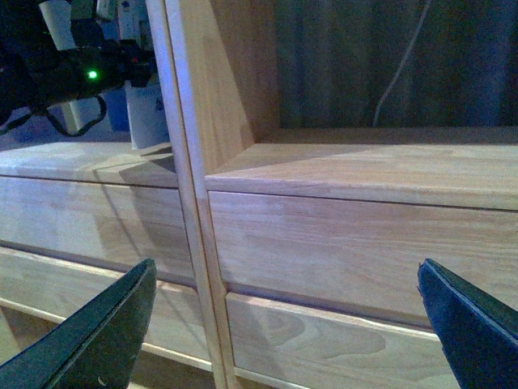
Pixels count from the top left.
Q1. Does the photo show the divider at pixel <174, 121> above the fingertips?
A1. yep

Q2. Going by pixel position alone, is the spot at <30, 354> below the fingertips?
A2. yep

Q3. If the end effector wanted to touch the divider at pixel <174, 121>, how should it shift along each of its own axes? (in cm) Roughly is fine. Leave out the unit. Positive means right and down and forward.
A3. -10, 4, 28

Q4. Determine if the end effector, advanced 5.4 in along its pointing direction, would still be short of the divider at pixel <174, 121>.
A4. yep

